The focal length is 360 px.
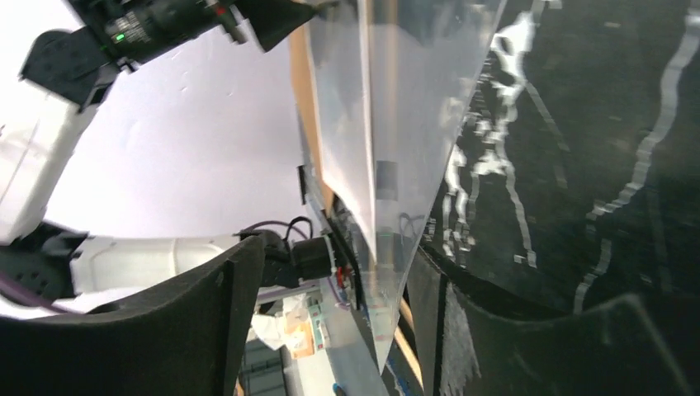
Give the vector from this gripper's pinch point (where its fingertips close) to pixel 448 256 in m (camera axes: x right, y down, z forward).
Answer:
(0.067, 0.015, 0.066)

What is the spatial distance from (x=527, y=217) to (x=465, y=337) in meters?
0.090

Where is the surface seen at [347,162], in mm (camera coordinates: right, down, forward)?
(-3, -44, 401)

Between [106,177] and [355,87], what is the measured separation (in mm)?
612

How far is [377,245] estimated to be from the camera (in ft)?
1.147

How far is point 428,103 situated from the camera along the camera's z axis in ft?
0.675

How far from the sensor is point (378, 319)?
15.48 inches

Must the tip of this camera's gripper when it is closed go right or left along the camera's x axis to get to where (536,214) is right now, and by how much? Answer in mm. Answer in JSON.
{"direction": "right", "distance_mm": 81}

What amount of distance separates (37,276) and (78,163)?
1.155ft

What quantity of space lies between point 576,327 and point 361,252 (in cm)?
37.8

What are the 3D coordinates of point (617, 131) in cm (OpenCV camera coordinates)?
(7.7, -2.0, 10.3)

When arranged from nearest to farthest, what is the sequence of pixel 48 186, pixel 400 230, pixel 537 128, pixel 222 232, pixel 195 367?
pixel 195 367 → pixel 537 128 → pixel 400 230 → pixel 48 186 → pixel 222 232

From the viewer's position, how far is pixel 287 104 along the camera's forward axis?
73.8 cm

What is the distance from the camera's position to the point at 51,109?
14.36 inches

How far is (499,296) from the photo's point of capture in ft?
0.269

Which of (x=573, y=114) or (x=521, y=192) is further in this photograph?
(x=521, y=192)

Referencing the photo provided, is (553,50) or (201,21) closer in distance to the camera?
(553,50)

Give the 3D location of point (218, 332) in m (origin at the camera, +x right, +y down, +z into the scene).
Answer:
(-0.035, 0.035, 0.095)

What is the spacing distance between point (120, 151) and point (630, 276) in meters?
0.793

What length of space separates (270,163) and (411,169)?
58.1 cm

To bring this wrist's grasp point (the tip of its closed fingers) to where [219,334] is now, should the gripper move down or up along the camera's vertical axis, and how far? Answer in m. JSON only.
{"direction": "down", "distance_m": 0.018}

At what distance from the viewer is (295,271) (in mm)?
503

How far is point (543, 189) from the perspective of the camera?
134 mm

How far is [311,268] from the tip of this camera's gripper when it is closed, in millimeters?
379

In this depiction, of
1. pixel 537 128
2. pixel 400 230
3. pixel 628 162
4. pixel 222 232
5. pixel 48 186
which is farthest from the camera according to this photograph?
pixel 222 232

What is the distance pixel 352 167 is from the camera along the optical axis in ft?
1.264

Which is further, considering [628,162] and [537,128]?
[537,128]
